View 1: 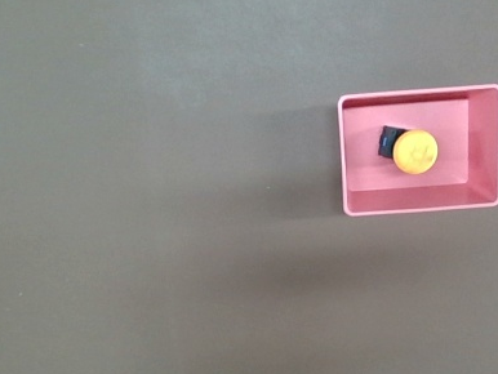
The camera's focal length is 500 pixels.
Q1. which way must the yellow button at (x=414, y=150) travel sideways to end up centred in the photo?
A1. left

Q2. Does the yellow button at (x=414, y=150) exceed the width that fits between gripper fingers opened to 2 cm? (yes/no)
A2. Yes

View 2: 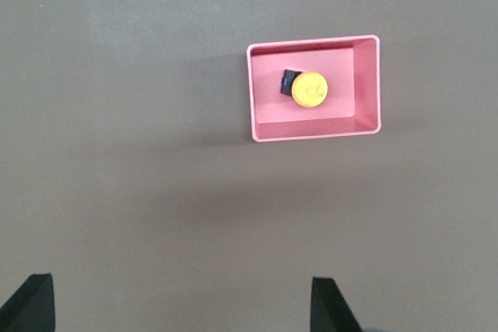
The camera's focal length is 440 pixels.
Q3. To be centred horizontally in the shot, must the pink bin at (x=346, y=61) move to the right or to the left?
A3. left

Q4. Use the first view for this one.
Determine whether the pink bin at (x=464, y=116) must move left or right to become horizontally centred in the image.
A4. left

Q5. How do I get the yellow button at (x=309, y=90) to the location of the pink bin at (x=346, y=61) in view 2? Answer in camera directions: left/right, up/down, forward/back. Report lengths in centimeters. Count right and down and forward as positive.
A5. 6.3, -4.2, 7.5

